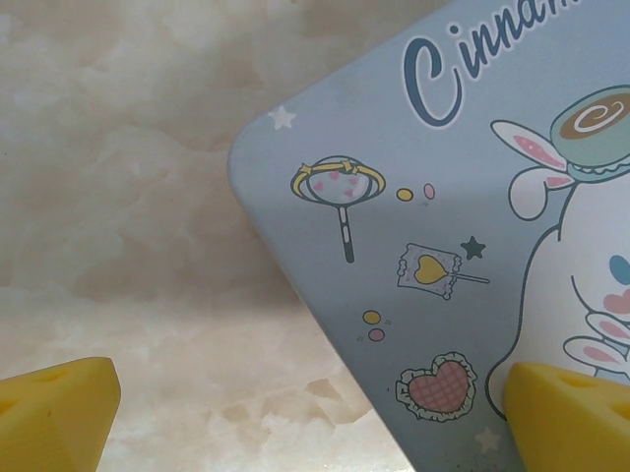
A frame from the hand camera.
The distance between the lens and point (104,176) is 16.2 centimeters.
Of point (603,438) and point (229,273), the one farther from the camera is point (229,273).
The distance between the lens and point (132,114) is 16.5 centimeters.
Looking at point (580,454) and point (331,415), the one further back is point (331,415).
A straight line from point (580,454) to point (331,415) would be 10.5 centimeters long.
